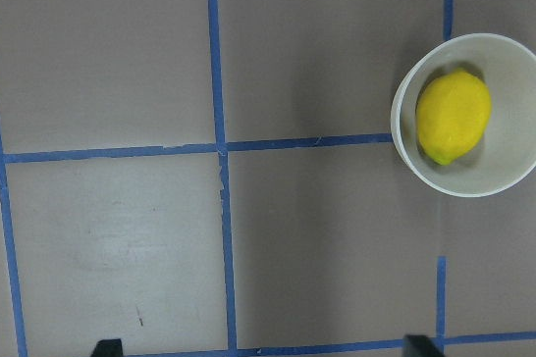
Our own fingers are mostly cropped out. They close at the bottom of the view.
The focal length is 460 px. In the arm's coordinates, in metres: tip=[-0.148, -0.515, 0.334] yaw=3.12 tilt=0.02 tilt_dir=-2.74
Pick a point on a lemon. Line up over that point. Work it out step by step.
Lemon: at (454, 110)
Going straight down, the gripper lands at: (232, 203)
Error right in the image ≈ 0.208 m
Error up in the image ≈ 0.094 m
Image right, in the arm's axes = (cos(yaw), sin(yaw)) = (cos(3.12), sin(3.12)) = (-1.000, 0.022)
Image up, in the arm's axes = (-sin(yaw), cos(yaw)) = (-0.022, -1.000)
Move = error right × image right + error up × image up = 0.208 × (-1.000, 0.022) + 0.094 × (-0.022, -1.000) = (-0.210, -0.089) m
Goal = tip + move = (-0.148, -0.515) + (-0.210, -0.089) = (-0.358, -0.604) m
Distance to move = √((-0.210)² + (-0.089)²) = 0.228 m
Lined up already (within 0.02 m)? 0.228 ≥ 0.02, so no
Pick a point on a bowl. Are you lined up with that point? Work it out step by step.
Bowl: at (502, 159)
Going straight down, the gripper lands at: (232, 203)
Error right in the image ≈ 0.270 m
Error up in the image ≈ 0.045 m
Image right, in the arm's axes = (cos(yaw), sin(yaw)) = (cos(3.12), sin(3.12)) = (-1.000, 0.022)
Image up, in the arm's axes = (-sin(yaw), cos(yaw)) = (-0.022, -1.000)
Move = error right × image right + error up × image up = 0.270 × (-1.000, 0.022) + 0.045 × (-0.022, -1.000) = (-0.271, -0.039) m
Goal = tip + move = (-0.148, -0.515) + (-0.271, -0.039) = (-0.419, -0.554) m
Distance to move = √((-0.271)² + (-0.039)²) = 0.274 m
Lined up (within 0.02 m)? 0.274 ≥ 0.02, so no
